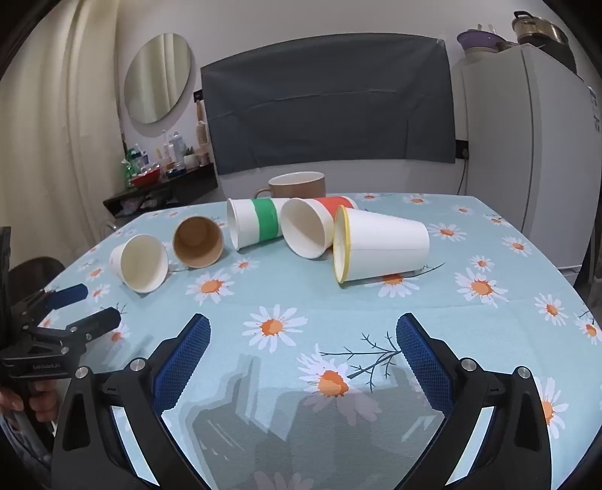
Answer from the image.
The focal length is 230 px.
<question>The yellow-rimmed cup at column 379, row 244 and the green-banded cup at column 256, row 224: which of them is farther from the lens?</question>
<answer>That would be the green-banded cup.</answer>
<question>Depth estimate for the heart cup at column 142, row 264, please. In centimeters, please.</question>
<answer>25.3 cm or so.</answer>
<question>The yellow-rimmed cup at column 379, row 244 from the green-banded cup at column 256, row 224, distance? In centimeters, please.</question>
<answer>Estimated: 16.3 cm.</answer>
<question>How far apart are the brown cup at column 198, row 240 and the orange-banded cup at column 309, row 226 in real space, point to point? In centimeters, please.</question>
<answer>Looks like 18.7 cm.</answer>
<question>Does the orange-banded cup at column 309, row 226 lie farther from the camera than the brown cup at column 198, row 240?</question>
<answer>no</answer>
<question>The heart cup at column 142, row 264 from the surface at column 328, row 192, distance? In centimeters, please.</question>
<answer>The distance is about 88.8 cm.</answer>
<question>How far does the camera sit from the surface at column 212, row 184? In centimeters, please.</question>
<answer>108.6 cm or so.</answer>
